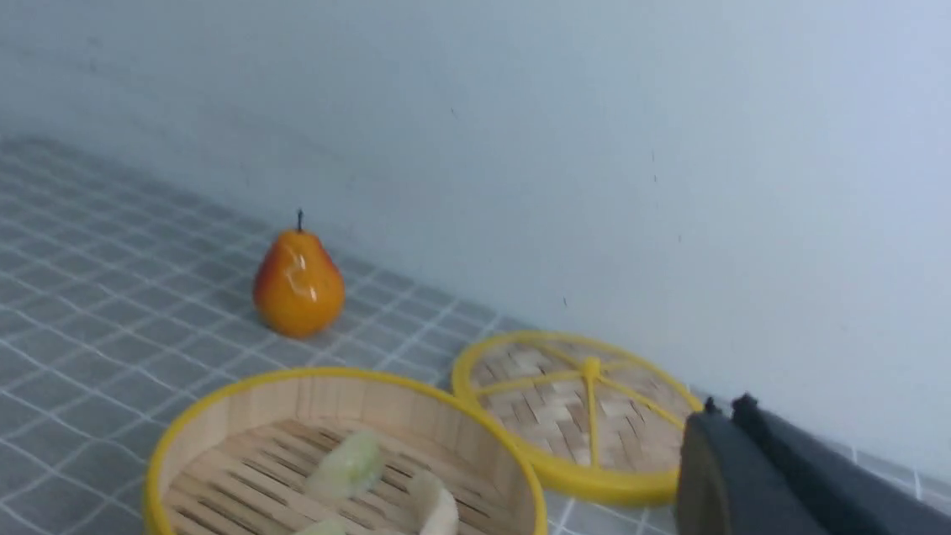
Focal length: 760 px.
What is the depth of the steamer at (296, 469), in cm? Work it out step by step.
Real size ~ 22.1 cm
Opposite edges: (148, 469), (530, 469)
Size in pixels = 530 - 148 = 382 px
Depth = focal length * real size / size in pixels = 760 * 22.1 / 382 = 44.0 cm
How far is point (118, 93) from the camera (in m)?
0.869
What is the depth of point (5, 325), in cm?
66.0
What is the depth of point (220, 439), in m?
0.483
